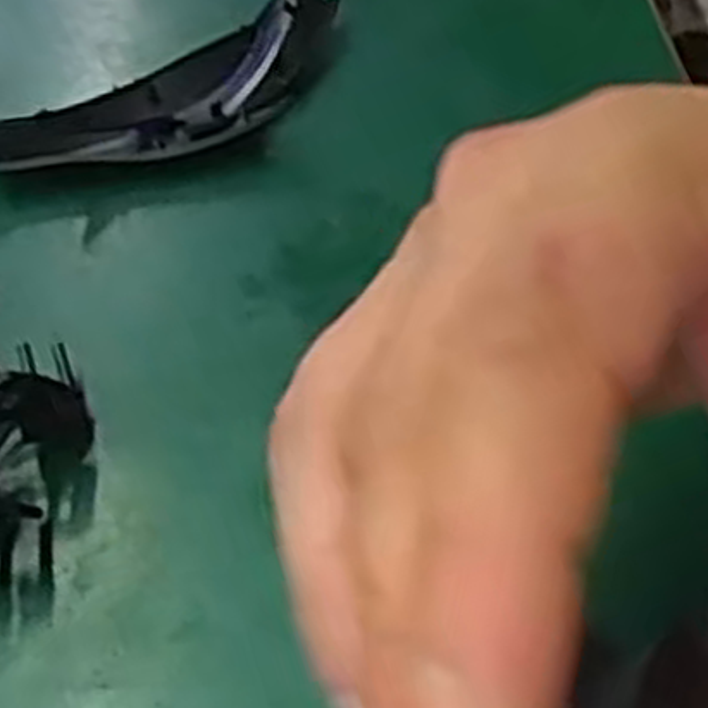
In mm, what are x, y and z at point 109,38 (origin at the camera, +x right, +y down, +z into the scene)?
(-79, -102, 431)

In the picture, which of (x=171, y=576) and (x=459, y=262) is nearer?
(x=459, y=262)

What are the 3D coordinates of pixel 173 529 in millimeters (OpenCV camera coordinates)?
(-41, 40, 306)

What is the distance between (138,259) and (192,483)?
0.081 m

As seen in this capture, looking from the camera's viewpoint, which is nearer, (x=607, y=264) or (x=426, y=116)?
(x=607, y=264)

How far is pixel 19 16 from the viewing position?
0.441 m

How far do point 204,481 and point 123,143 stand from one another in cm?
11.8

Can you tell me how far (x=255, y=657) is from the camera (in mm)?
284

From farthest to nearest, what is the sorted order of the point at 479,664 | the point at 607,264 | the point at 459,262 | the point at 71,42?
the point at 71,42 > the point at 459,262 > the point at 607,264 > the point at 479,664

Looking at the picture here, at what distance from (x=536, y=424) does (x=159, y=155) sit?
0.256 metres

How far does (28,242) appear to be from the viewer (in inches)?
14.82

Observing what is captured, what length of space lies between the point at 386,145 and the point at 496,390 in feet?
0.823

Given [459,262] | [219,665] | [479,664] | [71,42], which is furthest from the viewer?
[71,42]

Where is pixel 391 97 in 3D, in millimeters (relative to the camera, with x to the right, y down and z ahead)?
(12, -78, 400)

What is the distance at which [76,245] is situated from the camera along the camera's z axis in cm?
37.5

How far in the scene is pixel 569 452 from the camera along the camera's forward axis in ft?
0.479

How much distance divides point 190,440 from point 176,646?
56 mm

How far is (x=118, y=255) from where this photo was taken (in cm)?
37.0

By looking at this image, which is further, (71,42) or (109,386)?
(71,42)

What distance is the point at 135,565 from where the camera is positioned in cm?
30.1

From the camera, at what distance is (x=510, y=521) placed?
142 mm

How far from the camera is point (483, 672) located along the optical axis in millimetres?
137

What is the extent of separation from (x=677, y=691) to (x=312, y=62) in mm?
273
